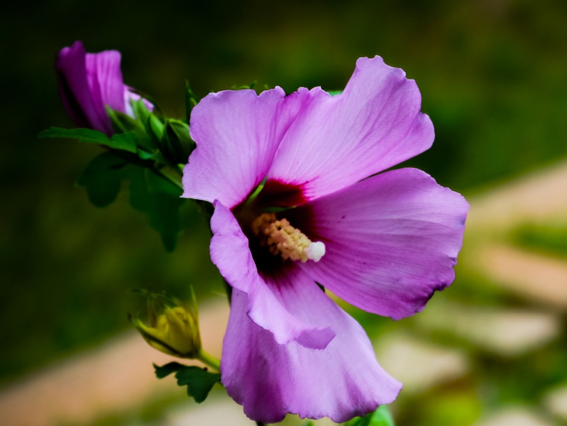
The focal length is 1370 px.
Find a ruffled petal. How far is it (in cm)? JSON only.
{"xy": [302, 368], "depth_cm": 31.5}
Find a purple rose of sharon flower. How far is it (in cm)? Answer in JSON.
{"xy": [321, 234], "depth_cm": 34.4}
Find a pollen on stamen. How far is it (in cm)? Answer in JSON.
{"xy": [286, 239], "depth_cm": 33.6}
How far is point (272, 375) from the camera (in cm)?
31.0
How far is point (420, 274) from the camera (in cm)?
33.0
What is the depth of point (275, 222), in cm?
34.0
